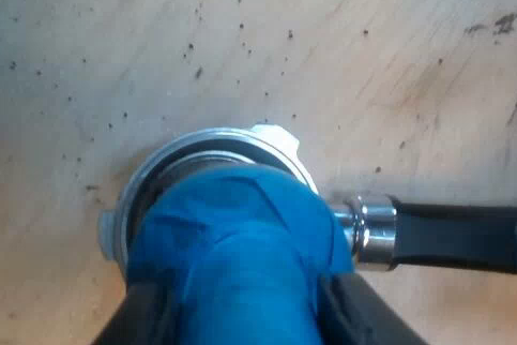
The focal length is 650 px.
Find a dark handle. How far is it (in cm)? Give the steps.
Pixel: (510, 240)
Edges: (474, 206), (474, 267)
Apparent size = 267 − 206 = 61 px
Actual size ≈ 2.1 cm
Depth = focal length × actual size / apparent size = 650 × 2.1 / 61 = 22.4 cm
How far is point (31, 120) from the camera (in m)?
0.207
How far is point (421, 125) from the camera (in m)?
0.239
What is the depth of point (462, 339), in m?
0.241
